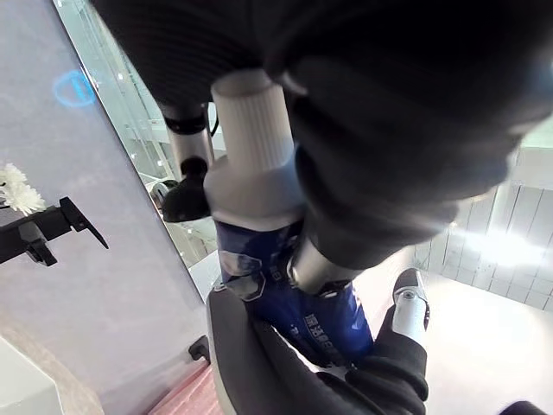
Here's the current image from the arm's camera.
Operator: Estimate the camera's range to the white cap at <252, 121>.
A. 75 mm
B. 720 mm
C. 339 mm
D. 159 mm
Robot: A
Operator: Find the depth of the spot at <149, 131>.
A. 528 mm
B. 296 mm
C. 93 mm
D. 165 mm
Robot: A
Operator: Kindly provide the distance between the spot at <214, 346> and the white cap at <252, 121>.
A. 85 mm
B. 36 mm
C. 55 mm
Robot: A
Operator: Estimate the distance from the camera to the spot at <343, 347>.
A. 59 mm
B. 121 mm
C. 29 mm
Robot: B
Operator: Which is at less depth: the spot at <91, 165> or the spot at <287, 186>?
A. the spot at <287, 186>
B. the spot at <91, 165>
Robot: A
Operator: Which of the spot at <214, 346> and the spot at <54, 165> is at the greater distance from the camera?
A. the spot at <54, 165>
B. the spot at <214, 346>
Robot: A
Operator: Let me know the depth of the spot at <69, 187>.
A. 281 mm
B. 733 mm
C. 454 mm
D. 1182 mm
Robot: C
